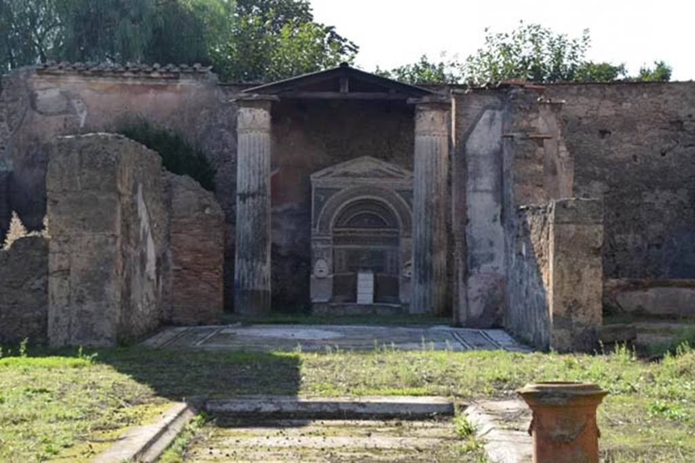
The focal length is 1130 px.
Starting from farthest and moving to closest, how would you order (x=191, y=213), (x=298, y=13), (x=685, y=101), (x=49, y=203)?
(x=298, y=13), (x=685, y=101), (x=191, y=213), (x=49, y=203)

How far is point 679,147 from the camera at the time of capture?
71.1ft

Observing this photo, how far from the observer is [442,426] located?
6508 millimetres

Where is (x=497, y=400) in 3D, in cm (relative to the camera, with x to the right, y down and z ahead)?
(94, 106, 704)

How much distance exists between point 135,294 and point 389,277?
954 cm

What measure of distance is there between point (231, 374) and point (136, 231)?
3618 millimetres

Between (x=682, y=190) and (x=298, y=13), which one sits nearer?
(x=682, y=190)

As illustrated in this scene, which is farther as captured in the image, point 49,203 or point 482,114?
point 482,114

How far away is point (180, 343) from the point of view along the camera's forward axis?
11133 millimetres

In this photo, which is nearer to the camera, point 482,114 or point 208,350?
point 208,350

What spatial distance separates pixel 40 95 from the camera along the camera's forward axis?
786 inches

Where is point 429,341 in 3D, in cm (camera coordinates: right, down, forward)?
(84, 114, 1164)

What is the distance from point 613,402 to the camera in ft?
22.5

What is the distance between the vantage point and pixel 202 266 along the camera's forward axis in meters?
14.1

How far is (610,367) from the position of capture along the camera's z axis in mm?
8656

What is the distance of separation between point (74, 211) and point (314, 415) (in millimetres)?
4246

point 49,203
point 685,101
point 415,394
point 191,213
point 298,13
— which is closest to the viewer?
point 415,394

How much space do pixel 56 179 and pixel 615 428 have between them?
6090 mm

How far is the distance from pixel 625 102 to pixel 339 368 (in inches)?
560

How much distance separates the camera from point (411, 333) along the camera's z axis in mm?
12891

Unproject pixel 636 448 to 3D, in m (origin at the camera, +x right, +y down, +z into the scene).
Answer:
(1.36, 1.02, 5.32)

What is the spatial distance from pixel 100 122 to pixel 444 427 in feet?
48.1

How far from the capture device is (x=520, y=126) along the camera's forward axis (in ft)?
45.4
